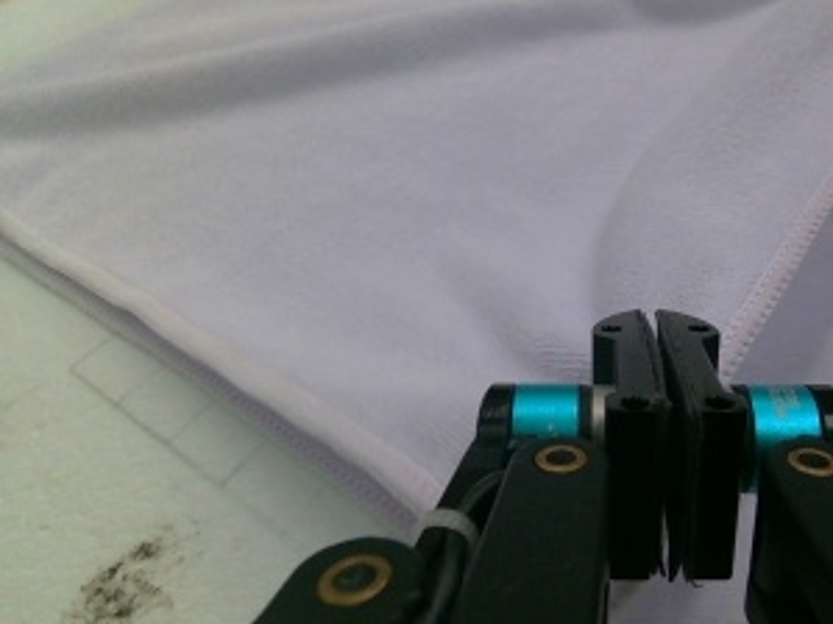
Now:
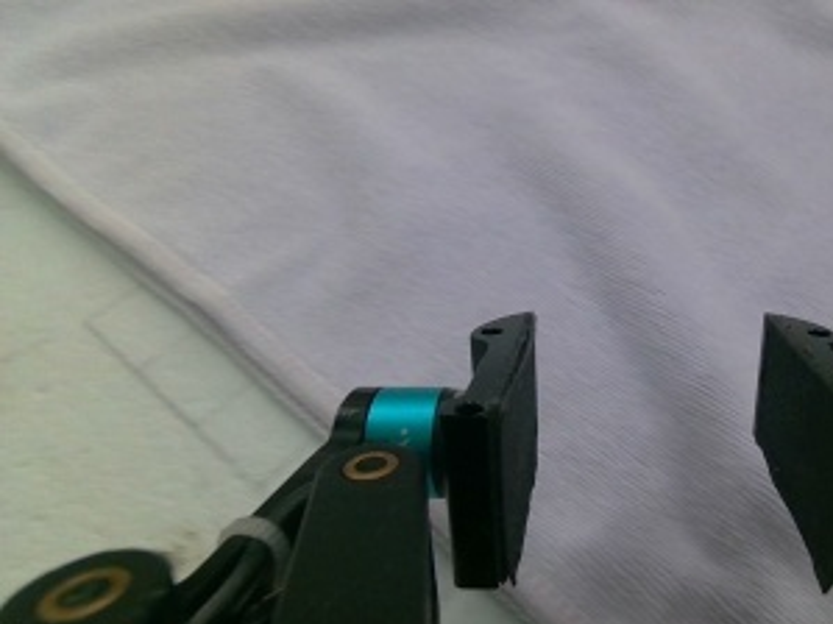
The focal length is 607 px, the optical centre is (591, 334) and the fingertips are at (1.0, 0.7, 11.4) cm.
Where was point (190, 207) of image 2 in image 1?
[165, 254]
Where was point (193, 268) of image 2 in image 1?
[166, 309]
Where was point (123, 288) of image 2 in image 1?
[100, 337]
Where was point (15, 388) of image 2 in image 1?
[16, 428]
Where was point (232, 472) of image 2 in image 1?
[199, 475]
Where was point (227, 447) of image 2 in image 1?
[193, 456]
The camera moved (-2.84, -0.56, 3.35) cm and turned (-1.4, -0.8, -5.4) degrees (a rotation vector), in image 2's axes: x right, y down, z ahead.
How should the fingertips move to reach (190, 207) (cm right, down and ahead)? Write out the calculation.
Same point in image 1: (165, 254)
Lens distortion: small
Without the rotation = (165, 254) rotated by (1.4, 0.8, 5.4) degrees = (186, 201)
Disparity in y = 201 − 207 = -6 px, too small to triangulate
Depth ≈ 17.6 cm
Right of the camera = (x − centre x) × depth / focal length = (190 − 591) × 17.6 / 607 = -11.6 cm
Down from the camera = (y − centre y) × depth / focal length = (207 − 334) × 17.6 / 607 = -3.7 cm
Offset = (right, down, depth) − fingertips = (-11.6, -3.7, 17.6) − (1.0, 0.7, 11.4) = (-12.6, -4.4, 6.2) cm
Between the fingers? no
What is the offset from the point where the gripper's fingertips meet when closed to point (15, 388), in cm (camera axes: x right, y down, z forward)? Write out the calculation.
Same point in image 1: (16, 428)
Lens distortion: small
Without the rotation = (16, 428) rotated by (1.4, 0.8, 5.4) degrees = (28, 359)
Disparity in y = 359 − 388 = -29 px
Pixels from centre = 359 − 334 = 25 px
Depth = (focal length × move down − pixels from centre × move ahead) / disparity = (607 × (-0.56) − 25 × 3.35) / (-29) = (-339.92 − 83.75) / (-29) = -423.67 / (-29) = 14.6 cm
Right of the camera = (x − centre x) × depth / focal length = (15 − 591) × 14.6 / 607 = -13.9 cm
Down from the camera = (y − centre y) × depth / focal length = (388 − 334) × 14.6 / 607 = 1.3 cm
Offset = (right, down, depth) − fingertips = (-13.9, 1.3, 14.6) − (1.0, 0.7, 11.4) = (-14.9, 0.6, 3.2) cm
Between the fingers? no
